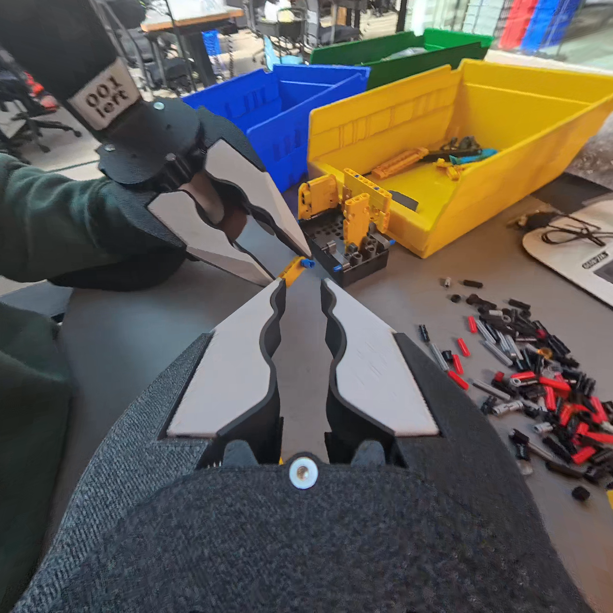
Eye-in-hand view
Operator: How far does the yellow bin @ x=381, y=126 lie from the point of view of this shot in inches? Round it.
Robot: About 14in from the camera.
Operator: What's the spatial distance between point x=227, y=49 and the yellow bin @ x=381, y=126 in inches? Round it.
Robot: I get 203in.
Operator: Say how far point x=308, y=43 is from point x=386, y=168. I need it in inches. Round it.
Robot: About 136in.
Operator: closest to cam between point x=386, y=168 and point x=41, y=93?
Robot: Point x=386, y=168 is nearer the lens.
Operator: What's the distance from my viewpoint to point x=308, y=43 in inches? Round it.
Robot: The camera is 107in from point x=308, y=43.
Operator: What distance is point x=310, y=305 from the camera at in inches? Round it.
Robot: 10in from the camera.
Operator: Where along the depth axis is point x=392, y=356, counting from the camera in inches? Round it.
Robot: Looks like 3in.
